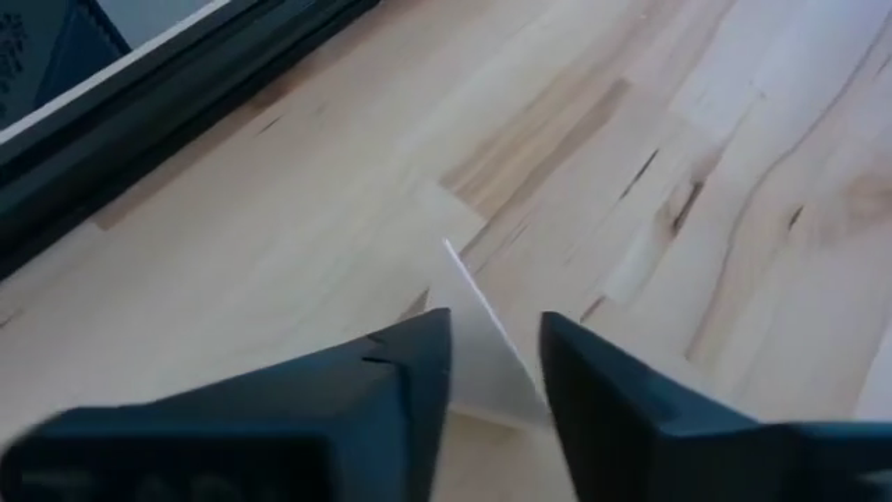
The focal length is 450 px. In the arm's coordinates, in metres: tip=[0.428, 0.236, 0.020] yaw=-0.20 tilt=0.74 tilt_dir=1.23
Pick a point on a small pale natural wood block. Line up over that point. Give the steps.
Small pale natural wood block: at (480, 347)
Spot straight below the gripper: (473, 353)
Gap right in the image ≈ 0.002 m
Gap up in the image ≈ 0.001 m
Image right, in the arm's axes = (cos(yaw), sin(yaw)) = (cos(-0.20), sin(-0.20)) = (0.980, -0.199)
Image up, in the arm's axes = (-sin(yaw), cos(yaw)) = (0.199, 0.980)
Move = gap right × image right + gap up × image up = 0.002 × (0.980, -0.199) + 0.001 × (0.199, 0.980) = (0.002, 0.001) m
New position = tip + move = (0.428, 0.236) + (0.002, 0.001) = (0.430, 0.237) m
Distance to move = √(0.002² + 0.001²) = 0.002 m
Lined up to begin with (within 0.02 m)? 0.002 < 0.02, so yes
